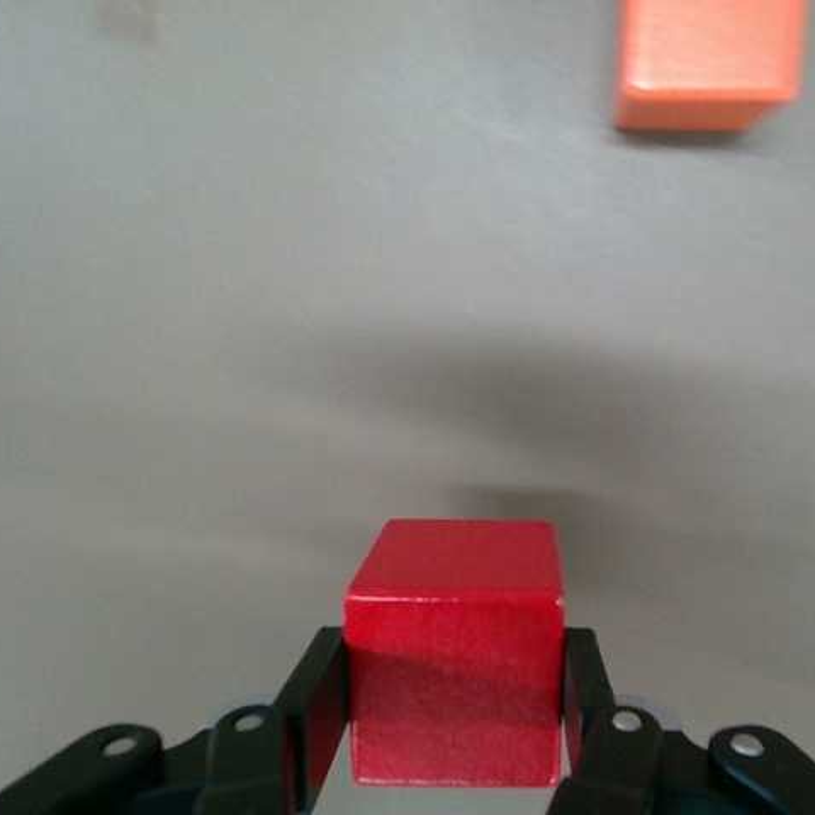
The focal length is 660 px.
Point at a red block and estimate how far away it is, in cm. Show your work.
Position in the image: (454, 654)
Opposite edges: (348, 653), (562, 653)
Size in pixels = 562 - 348 = 214 px
True size: about 4.7 cm
Depth = focal length * true size / size in pixels = 660 * 4.7 / 214 = 14.5 cm
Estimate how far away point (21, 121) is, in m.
0.260
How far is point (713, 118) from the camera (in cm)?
21.8
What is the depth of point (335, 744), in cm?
14.4
